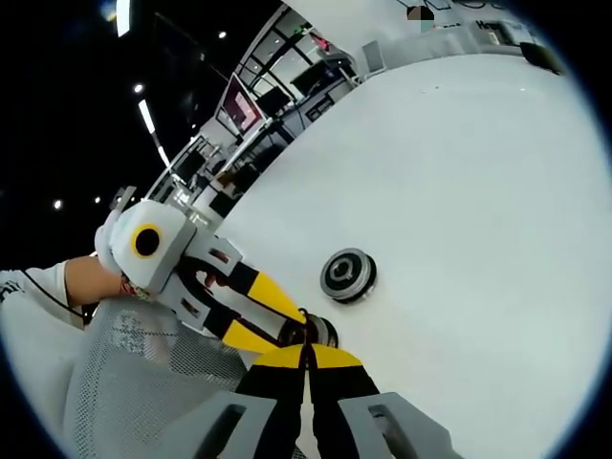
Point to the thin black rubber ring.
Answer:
(302, 311)

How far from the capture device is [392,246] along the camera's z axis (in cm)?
15.6

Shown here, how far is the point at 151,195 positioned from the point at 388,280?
521.0 centimetres

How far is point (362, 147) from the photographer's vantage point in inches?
11.54

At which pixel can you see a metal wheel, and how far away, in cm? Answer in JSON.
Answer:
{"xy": [321, 332], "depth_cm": 13.0}

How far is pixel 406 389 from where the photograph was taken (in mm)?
85

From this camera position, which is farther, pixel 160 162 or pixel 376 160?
pixel 160 162

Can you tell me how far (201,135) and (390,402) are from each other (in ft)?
16.95

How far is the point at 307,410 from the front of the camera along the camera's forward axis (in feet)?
0.36

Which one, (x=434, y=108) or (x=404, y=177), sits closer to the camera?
(x=404, y=177)

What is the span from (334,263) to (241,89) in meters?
0.69

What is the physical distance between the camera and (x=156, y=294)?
146mm

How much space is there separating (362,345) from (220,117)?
5187mm

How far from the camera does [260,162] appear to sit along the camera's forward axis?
2566 millimetres

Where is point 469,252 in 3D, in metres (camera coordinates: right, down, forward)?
(0.112, 0.006, 0.107)

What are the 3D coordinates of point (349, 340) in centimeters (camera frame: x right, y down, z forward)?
(2.9, 6.9, 13.0)

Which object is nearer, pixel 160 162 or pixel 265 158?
pixel 265 158

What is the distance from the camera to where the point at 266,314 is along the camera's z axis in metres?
0.20

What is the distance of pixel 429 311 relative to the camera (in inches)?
4.19
